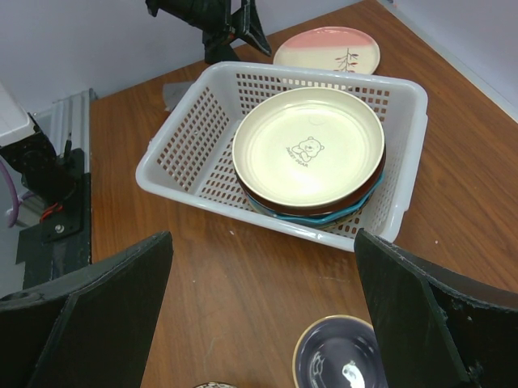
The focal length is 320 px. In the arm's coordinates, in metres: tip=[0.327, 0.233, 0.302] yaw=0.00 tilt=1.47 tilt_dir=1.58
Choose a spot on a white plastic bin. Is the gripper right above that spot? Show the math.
White plastic bin: at (186, 167)
Spot straight below the gripper: (304, 342)
Error right in the picture ≈ -0.166 m
Error up in the picture ≈ 0.255 m
Picture right, in the arm's axes = (cos(yaw), sin(yaw)) = (cos(0.00), sin(0.00)) = (1.000, 0.000)
Picture up, in the arm's axes = (-sin(yaw), cos(yaw)) = (0.000, 1.000)
Move = error right × picture right + error up × picture up = -0.166 × (1.000, 0.000) + 0.255 × (0.000, 1.000) = (-0.166, 0.255) m
Goal = tip + move = (0.327, 0.233) + (-0.166, 0.255) = (0.161, 0.488) m
Length of the move = √((-0.166)² + 0.255²) = 0.304 m
Lined up (within 0.02 m)? 0.304 ≥ 0.02, so no
